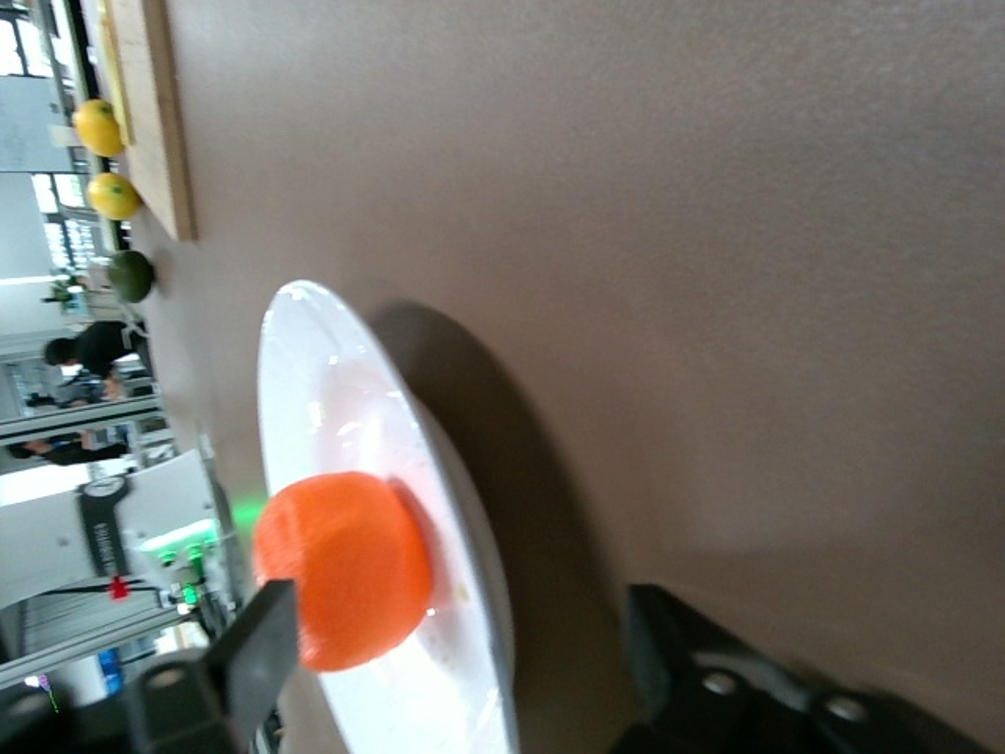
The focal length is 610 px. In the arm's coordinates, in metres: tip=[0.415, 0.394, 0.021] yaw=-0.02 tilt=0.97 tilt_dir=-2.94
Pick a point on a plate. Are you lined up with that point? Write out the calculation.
Plate: pixel (336, 407)
Where the gripper would land, going straight down: (501, 585)
Gap right in the image: about -0.116 m
Gap up in the image: about 0.021 m
Image right, in the arm's axes = (cos(yaw), sin(yaw)) = (cos(-0.02), sin(-0.02)) = (1.000, -0.020)
Image up, in the arm's axes = (-sin(yaw), cos(yaw)) = (0.020, 1.000)
Move = gap right * image right + gap up * image up = -0.116 * (1.000, -0.020) + 0.021 * (0.020, 1.000) = (-0.116, 0.023) m
New position = tip + move = (0.415, 0.394) + (-0.116, 0.023) = (0.299, 0.417) m
Distance to move = sqrt((-0.116)^2 + 0.023^2) = 0.118 m
Lined up (within 0.02 m)? 0.118 >= 0.02, so no
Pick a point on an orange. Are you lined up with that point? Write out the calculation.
Orange: pixel (336, 533)
Where the gripper would land, going straight down: (501, 585)
Gap right in the image: about -0.061 m
Gap up in the image: about -0.004 m
Image right, in the arm's axes = (cos(yaw), sin(yaw)) = (cos(-0.02), sin(-0.02)) = (1.000, -0.020)
Image up, in the arm's axes = (-sin(yaw), cos(yaw)) = (0.020, 1.000)
Move = gap right * image right + gap up * image up = -0.061 * (1.000, -0.020) + (-0.004) * (0.020, 1.000) = (-0.061, -0.003) m
New position = tip + move = (0.415, 0.394) + (-0.061, -0.003) = (0.354, 0.391) m
Distance to move = sqrt((-0.061)^2 + (-0.003)^2) = 0.061 m
Lined up (within 0.02 m)? 0.061 >= 0.02, so no
